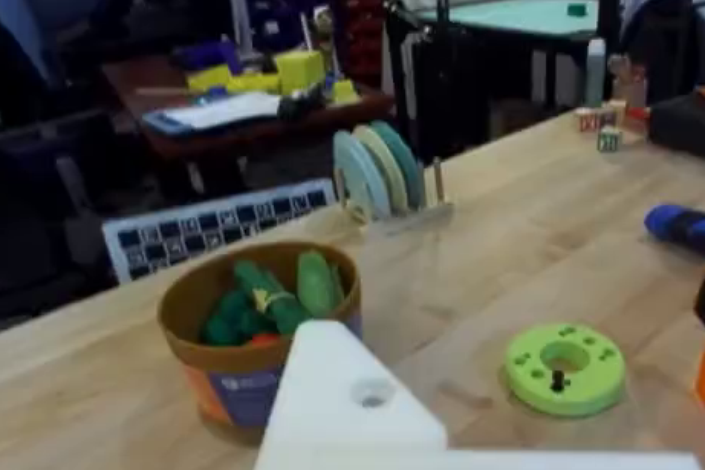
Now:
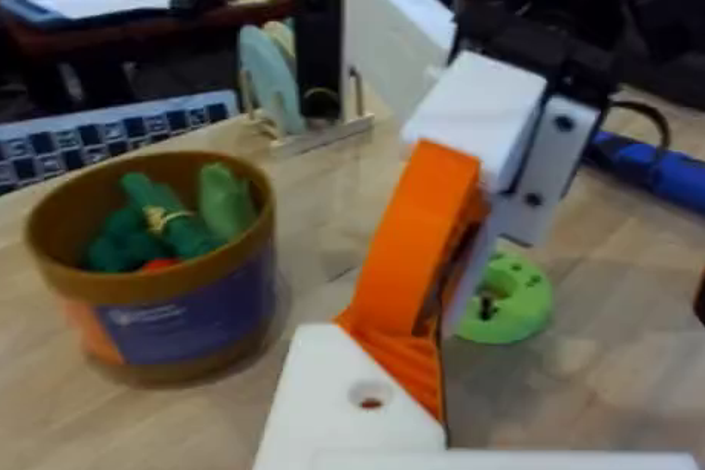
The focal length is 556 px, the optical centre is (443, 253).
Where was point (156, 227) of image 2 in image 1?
[261, 307]
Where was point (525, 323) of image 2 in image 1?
[598, 396]
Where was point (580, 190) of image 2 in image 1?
[656, 266]
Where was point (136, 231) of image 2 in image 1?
[245, 311]
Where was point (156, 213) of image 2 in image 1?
[261, 295]
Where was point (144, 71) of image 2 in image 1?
[255, 164]
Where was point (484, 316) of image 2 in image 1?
[556, 388]
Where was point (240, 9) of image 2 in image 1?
[337, 109]
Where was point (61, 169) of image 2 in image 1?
[184, 253]
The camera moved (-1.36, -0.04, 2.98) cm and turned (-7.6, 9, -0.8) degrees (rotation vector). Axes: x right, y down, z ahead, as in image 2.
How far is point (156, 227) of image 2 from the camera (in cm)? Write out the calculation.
Match in image 1: (261, 307)
Lens distortion: small
With the camera's turn undone = (261, 307) rotated by (7.6, -9, 0.8) degrees = (159, 231)
Shift in y = 231 - 227 = 4 px, too small to triangulate
Depth ≈ 33.9 cm
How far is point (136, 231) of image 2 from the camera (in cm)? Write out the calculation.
Match in image 1: (245, 311)
Lens distortion: small
With the camera's turn undone = (245, 311) rotated by (7.6, -9, 0.8) degrees = (141, 235)
Shift in x = 141 - 136 = 5 px, too small to triangulate
Depth ≈ 35.8 cm
